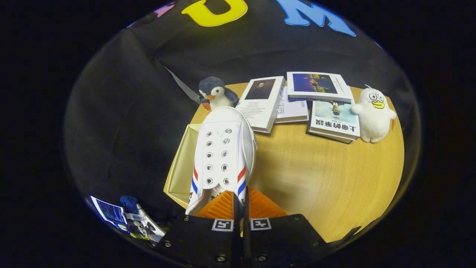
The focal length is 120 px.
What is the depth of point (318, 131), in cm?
32.0
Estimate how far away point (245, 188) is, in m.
0.122
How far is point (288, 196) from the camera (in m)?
0.313
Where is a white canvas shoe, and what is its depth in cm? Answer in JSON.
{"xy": [227, 145], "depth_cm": 13.9}
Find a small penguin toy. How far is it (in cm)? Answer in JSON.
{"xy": [220, 95], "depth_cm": 42.5}
